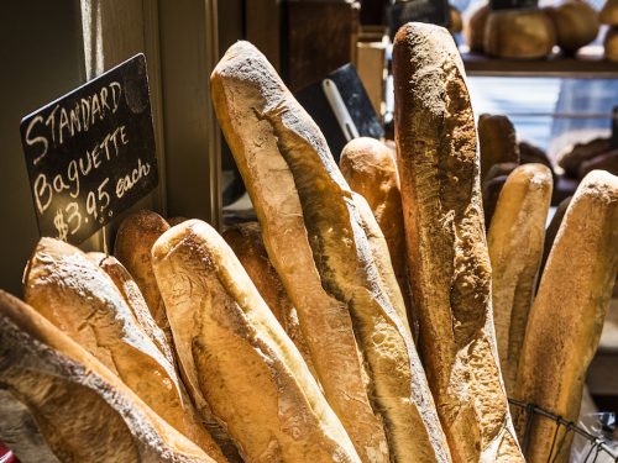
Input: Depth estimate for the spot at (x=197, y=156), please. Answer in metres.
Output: It's about 1.39 m away.
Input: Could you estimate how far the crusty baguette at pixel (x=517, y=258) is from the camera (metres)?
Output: I'd estimate 1.47 m.
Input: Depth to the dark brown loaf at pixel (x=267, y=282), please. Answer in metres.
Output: It's 1.31 m away.
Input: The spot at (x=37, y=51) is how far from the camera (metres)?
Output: Roughly 1.12 m.
